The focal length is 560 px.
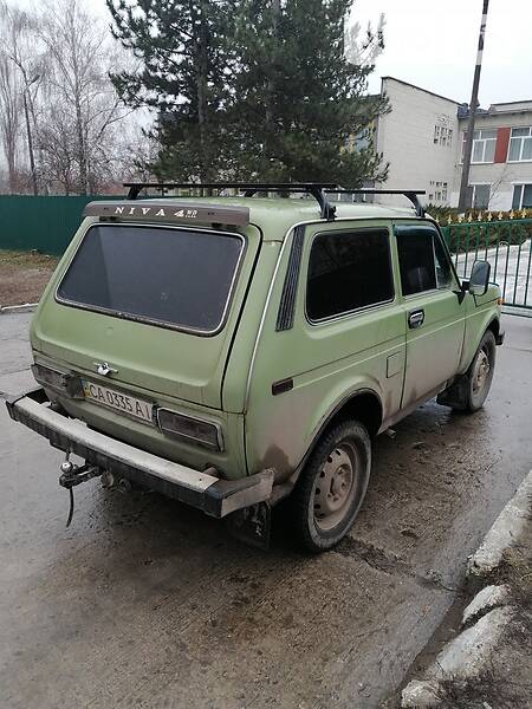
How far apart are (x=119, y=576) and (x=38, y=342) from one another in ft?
4.65

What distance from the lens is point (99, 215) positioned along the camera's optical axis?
128 inches

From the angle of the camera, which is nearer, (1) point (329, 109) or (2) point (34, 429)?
(2) point (34, 429)

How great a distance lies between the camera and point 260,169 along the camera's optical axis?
45.4 ft

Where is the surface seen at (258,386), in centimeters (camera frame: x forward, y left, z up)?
(244, 3, -14)

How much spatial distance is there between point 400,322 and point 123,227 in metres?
1.77

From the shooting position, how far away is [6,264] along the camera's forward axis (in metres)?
16.0

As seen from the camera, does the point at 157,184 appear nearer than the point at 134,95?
Yes

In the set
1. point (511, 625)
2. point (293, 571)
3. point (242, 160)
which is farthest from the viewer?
point (242, 160)

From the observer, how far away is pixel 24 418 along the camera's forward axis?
3.26 metres

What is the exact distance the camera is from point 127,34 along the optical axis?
14.3 metres

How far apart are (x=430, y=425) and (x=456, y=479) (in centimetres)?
99

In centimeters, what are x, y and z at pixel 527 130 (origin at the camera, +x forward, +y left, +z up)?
(3700, -1722, 1474)

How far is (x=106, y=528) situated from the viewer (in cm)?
346

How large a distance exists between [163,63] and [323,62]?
4147 millimetres

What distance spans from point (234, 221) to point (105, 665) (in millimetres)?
2058

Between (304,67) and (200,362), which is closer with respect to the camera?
(200,362)

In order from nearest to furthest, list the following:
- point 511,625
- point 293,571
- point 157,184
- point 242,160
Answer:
point 511,625
point 293,571
point 157,184
point 242,160

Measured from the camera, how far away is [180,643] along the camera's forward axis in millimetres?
2574

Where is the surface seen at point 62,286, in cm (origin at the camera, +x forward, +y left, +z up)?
(338, 123, 41)

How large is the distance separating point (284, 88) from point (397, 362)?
12.5m

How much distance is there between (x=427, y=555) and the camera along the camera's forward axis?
3229 mm

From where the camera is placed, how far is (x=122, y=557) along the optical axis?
3.18 m
